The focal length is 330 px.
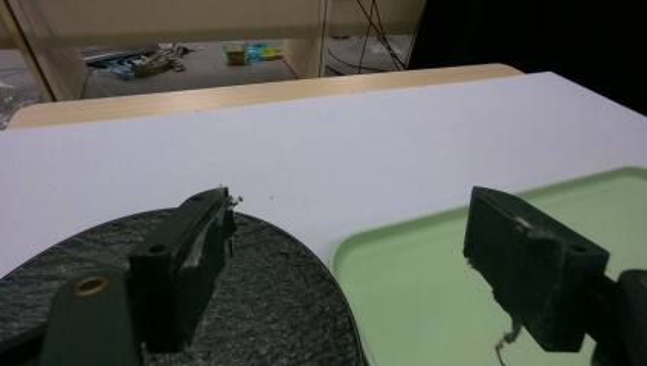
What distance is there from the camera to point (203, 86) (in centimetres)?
194.8

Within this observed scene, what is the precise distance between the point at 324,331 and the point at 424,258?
10.3cm

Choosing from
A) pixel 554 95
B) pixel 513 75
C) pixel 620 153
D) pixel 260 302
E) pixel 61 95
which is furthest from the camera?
pixel 61 95

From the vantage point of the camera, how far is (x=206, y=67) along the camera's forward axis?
2.124 meters

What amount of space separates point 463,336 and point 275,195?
0.176 meters

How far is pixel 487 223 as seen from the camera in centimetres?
8.0

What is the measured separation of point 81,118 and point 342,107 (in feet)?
1.046

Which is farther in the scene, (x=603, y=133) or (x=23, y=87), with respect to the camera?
(x=23, y=87)

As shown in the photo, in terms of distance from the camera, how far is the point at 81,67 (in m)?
1.830

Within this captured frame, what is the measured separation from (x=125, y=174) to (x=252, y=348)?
200 millimetres

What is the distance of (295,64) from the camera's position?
2.100 meters

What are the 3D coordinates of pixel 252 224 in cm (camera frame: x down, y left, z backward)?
(2.9, 5.0, -23.3)

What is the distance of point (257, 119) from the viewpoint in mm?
380

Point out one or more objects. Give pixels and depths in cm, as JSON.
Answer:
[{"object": "tray", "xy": [426, 281], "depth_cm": 23.7}, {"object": "plate", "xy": [290, 296], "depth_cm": 20.3}]

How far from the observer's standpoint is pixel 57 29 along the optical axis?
125.6 centimetres

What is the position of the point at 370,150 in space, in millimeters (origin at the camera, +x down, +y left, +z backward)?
(-35, -49, -355)

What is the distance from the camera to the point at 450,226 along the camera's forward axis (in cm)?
27.8

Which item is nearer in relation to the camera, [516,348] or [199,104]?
[516,348]
